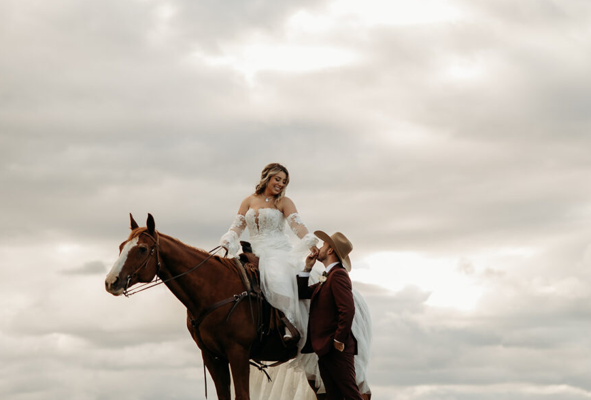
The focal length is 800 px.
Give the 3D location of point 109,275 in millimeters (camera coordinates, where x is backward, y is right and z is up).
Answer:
(-11755, -2732, -1102)

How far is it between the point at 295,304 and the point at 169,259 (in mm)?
2370

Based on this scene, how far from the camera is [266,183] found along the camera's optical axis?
47.3 feet

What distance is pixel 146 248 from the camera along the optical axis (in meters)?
12.0

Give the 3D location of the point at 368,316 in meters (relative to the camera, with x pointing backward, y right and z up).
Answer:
(-14.68, 1.34, -2.13)

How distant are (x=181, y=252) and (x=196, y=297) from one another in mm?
768

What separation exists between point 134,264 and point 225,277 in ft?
5.96

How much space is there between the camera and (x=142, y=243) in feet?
39.5

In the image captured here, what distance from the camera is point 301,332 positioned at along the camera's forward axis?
1357 cm

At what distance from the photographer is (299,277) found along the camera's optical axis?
1371 centimetres

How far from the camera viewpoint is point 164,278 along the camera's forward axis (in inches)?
494

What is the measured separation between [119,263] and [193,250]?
1505 millimetres

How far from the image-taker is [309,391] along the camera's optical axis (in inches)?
600

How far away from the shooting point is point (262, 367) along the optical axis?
14254 millimetres

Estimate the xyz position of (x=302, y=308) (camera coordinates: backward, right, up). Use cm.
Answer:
(-1376, 12, -186)

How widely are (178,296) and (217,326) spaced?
79 cm

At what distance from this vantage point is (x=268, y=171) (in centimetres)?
1435

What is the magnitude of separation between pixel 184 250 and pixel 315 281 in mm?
2684
